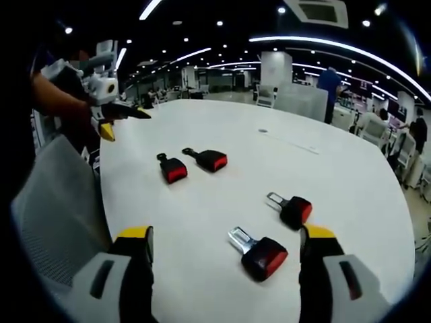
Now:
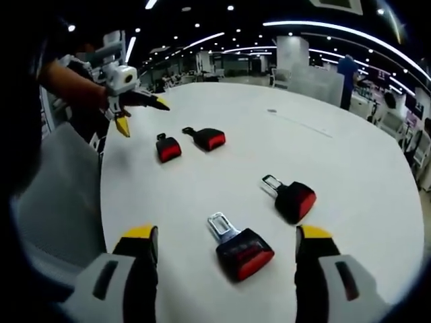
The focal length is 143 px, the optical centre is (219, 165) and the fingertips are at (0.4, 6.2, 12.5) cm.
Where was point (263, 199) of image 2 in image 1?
[269, 213]
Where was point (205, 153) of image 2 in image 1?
[210, 174]
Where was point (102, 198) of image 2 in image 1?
[106, 214]
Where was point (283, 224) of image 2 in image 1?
[288, 232]
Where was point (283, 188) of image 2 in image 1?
[285, 202]
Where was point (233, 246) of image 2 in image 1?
[255, 253]
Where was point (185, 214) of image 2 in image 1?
[204, 230]
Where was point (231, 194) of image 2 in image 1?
[241, 210]
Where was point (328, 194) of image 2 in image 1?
[323, 206]
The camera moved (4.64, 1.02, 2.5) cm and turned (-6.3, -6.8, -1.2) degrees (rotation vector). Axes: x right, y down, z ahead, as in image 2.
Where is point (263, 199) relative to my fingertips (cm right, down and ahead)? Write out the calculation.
Same point in image 1: (269, 213)
Lens distortion: too large to triangulate
Depth by eye ≈ 19.7 cm
Right of the camera ≈ 6.4 cm
Down from the camera ≈ 4.9 cm
From the fingertips = (right, down, depth) − fingertips = (6.4, 4.9, 19.7) − (0.4, 6.2, 12.5) = (6.0, -1.3, 7.2) cm
Between the fingers? no
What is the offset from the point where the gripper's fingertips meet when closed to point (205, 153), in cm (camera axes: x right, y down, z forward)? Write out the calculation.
Same point in image 1: (210, 174)
Lens distortion: small
Corrected for the turn = (210, 174) rotated by (6.3, 6.8, 1.2) degrees = (227, 158)
Parallax in x = 227 − 205 = 22 px
Pixels from centre = 227 − 219 = 8 px
Depth = (focal length × move right − pixels from centre × move ahead) / parallax = (143 × 4.64 − 8 × 2.5) / 22 = (663.52 − 20) / 22 = 643.52 / 22 = 29.3 cm
Right of the camera = (x − centre x) × depth / focal length = (205 − 219) × 29.3 / 143 = -2.9 cm
Down from the camera = (y − centre y) × depth / focal length = (153 − 165) × 29.3 / 143 = -2.5 cm
From the fingertips = (right, down, depth) − fingertips = (-2.9, -2.5, 29.3) − (0.4, 6.2, 12.5) = (-3.3, -8.7, 16.8) cm
Between the fingers? no
